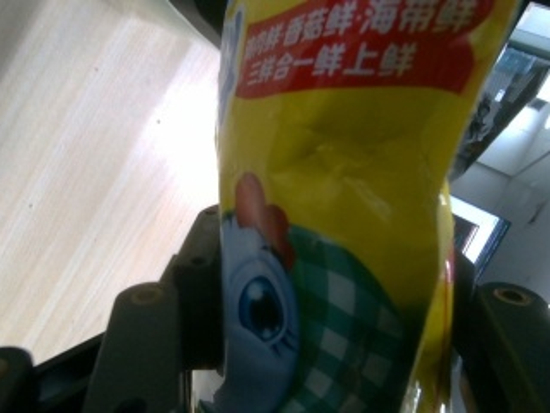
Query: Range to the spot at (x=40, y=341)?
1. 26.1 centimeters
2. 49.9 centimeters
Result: 1
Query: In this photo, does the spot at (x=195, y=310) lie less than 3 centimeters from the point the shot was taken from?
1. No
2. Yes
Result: 1
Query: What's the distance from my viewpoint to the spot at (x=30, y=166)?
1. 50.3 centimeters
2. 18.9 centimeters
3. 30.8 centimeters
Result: 2
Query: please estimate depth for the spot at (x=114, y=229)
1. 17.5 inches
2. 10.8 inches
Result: 2
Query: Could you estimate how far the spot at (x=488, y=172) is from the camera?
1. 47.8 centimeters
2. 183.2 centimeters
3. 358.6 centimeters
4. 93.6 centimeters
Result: 3
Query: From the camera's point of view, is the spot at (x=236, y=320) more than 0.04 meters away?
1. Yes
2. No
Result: 1
